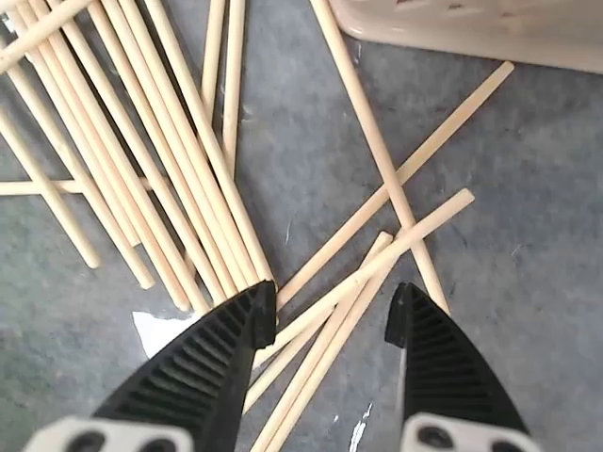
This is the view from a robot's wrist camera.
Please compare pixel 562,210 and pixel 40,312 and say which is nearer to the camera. Pixel 562,210.
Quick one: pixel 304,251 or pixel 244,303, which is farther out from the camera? Pixel 304,251.
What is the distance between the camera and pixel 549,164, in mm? 168 mm.
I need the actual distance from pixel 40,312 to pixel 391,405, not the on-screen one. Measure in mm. 167 mm.
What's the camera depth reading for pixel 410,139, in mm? 172 mm.
